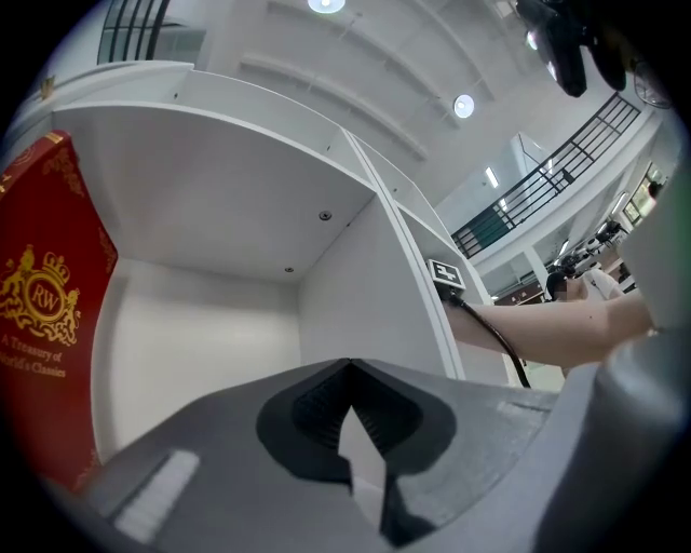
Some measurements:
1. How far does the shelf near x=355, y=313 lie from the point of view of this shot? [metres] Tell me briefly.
The z-distance from the camera to the shelf near x=355, y=313 is 0.168 metres.
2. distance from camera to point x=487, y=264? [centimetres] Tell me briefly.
Seen from the camera, point x=487, y=264 lies at a depth of 276.0 centimetres.
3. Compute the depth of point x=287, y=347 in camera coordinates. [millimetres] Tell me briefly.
The z-distance from the camera to point x=287, y=347 is 258 millimetres.
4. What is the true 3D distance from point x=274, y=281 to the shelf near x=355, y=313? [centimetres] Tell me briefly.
The distance of point x=274, y=281 from the shelf near x=355, y=313 is about 19.1 centimetres.
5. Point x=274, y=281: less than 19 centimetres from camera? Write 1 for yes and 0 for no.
0
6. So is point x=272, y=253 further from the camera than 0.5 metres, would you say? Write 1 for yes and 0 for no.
0
